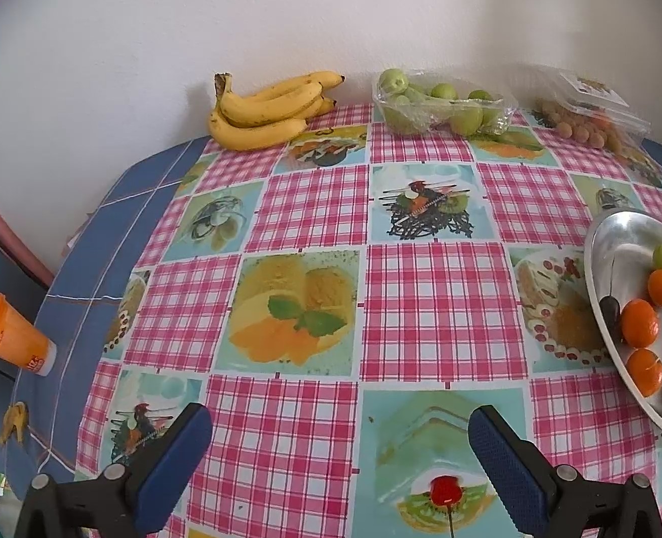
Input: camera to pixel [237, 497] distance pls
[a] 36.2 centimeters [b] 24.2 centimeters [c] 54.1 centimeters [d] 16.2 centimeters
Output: [d]
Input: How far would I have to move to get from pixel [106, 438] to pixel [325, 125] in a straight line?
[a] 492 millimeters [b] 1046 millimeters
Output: [a]
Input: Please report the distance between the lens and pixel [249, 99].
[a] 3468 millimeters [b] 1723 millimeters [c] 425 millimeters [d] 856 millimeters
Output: [c]
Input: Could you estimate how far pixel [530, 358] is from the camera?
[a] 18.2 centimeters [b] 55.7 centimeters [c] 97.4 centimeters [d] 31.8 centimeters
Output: [a]
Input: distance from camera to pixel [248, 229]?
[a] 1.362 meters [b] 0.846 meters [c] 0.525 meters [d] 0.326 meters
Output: [d]
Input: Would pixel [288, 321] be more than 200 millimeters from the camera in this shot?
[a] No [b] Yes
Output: [b]
